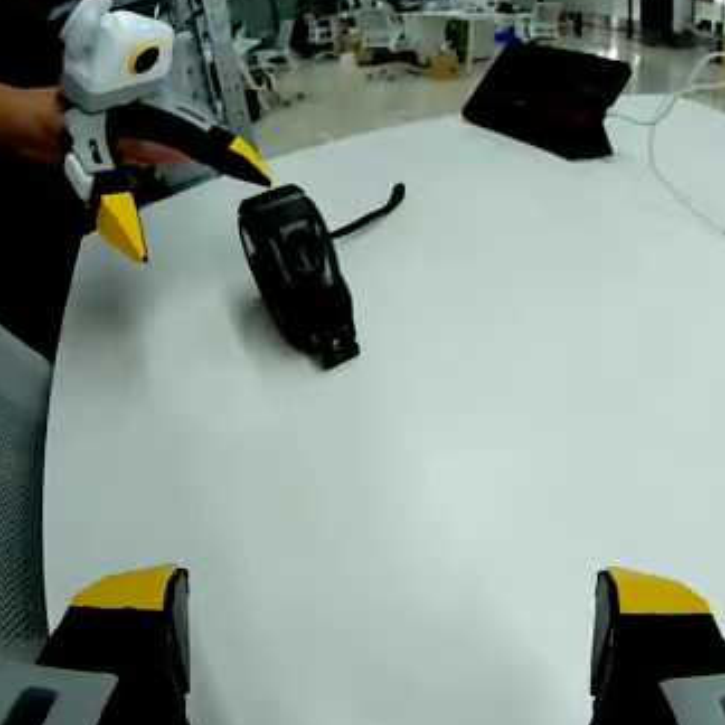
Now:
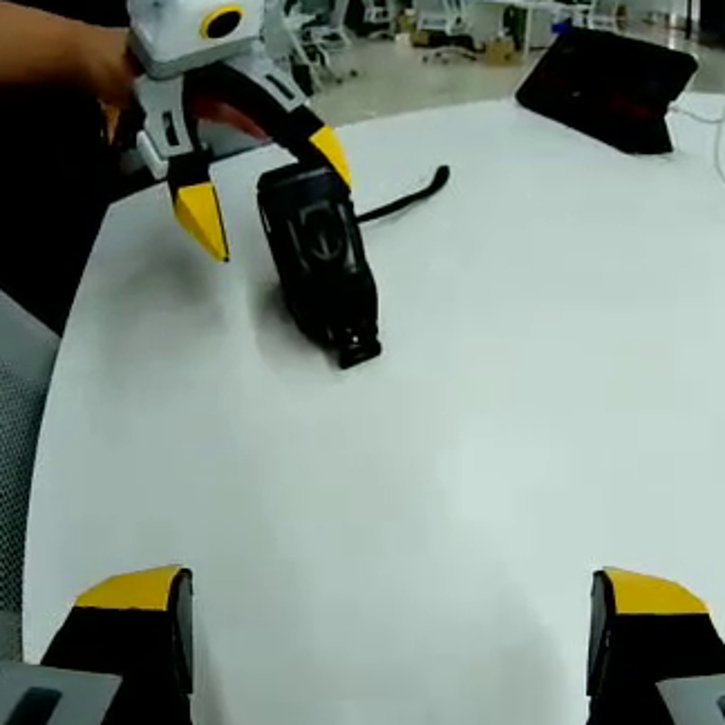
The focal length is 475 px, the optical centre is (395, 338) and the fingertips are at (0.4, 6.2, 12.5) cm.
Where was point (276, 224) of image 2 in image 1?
[259, 244]
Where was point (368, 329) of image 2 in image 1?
[348, 333]
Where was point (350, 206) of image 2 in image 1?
[323, 225]
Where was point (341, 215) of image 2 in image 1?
[317, 233]
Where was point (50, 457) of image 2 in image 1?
[54, 479]
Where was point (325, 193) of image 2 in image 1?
[302, 214]
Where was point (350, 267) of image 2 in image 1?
[327, 279]
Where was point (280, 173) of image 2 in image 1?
[260, 199]
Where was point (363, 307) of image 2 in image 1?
[342, 314]
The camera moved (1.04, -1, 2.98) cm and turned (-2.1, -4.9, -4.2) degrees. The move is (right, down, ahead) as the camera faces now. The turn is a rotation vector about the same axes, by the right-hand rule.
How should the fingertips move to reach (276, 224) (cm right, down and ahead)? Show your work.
In image 1: (259, 244)
Lens distortion: small
Without the rotation = (259, 244) rotated by (2.1, 4.9, 4.2) degrees = (309, 220)
Parallax in x = 309 - 276 = 33 px
Pixels from centre = 309 - 395 = -86 px
Depth = (focal length × move right - pixels from centre × move ahead) / parallax = (475 × 1.04 - (-86) × 2.98) / 33 = (494 - (-256.28)) / 33 = 750.28 / 33 = 22.7 cm
Right of the camera ≈ -6.0 cm
Down from the camera ≈ -5.7 cm
Offset = (right, down, depth) - fingertips = (-6.0, -5.7, 22.7) - (0.4, 6.2, 12.5) = (-6.4, -11.9, 10.2) cm
Between the fingers? no
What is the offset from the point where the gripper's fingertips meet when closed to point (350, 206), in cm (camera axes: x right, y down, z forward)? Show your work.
In image 1: (323, 225)
Lens distortion: small
Without the rotation = (323, 225) rotated by (2.1, 4.9, 4.2) degrees = (373, 204)
Parallax in x = 373 - 350 = 23 px
Pixels from centre = 373 - 395 = -22 px
Depth = (focal length × move right - pixels from centre × move ahead) / parallax = (475 × 1.04 - (-22) × 2.98) / 23 = (494 - (-65.56)) / 23 = 559.56 / 23 = 24.3 cm
Right of the camera ≈ -2.4 cm
Down from the camera ≈ -7.0 cm
Offset = (right, down, depth) - fingertips = (-2.4, -7.0, 24.3) - (0.4, 6.2, 12.5) = (-2.8, -13.2, 11.8) cm
Between the fingers? no
